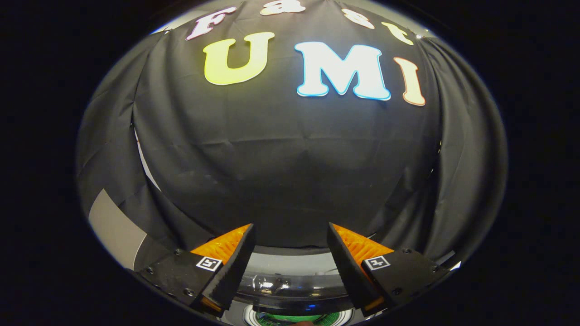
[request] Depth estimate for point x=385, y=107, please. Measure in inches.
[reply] 18.4 in
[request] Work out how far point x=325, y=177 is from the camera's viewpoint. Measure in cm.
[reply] 61.5 cm
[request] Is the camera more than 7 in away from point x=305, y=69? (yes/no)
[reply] Yes
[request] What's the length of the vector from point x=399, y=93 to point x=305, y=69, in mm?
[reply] 411 mm
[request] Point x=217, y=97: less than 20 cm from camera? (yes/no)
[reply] No
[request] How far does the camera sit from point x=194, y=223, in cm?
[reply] 85.6 cm
